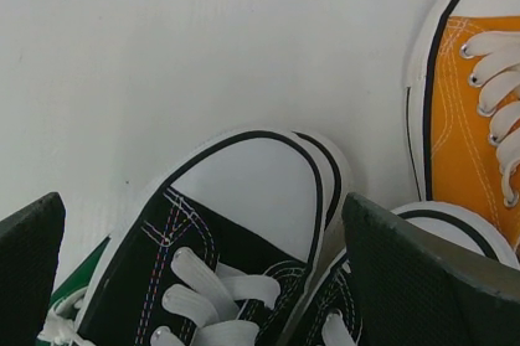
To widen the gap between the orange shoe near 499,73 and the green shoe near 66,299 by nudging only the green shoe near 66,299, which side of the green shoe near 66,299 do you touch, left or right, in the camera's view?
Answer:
right
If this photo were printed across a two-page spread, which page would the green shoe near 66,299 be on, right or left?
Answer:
left
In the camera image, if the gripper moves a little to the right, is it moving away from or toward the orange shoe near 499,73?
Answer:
toward
